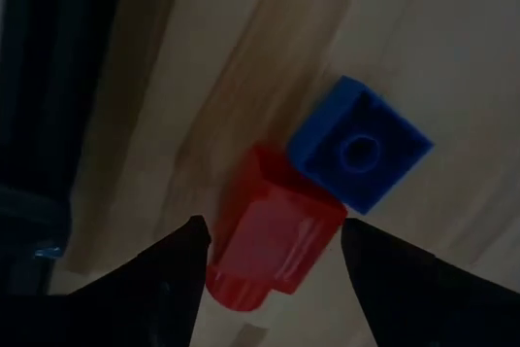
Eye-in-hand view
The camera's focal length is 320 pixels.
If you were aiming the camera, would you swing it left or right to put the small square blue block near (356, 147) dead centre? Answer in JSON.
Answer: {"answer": "right"}
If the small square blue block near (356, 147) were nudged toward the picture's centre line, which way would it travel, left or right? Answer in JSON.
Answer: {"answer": "left"}
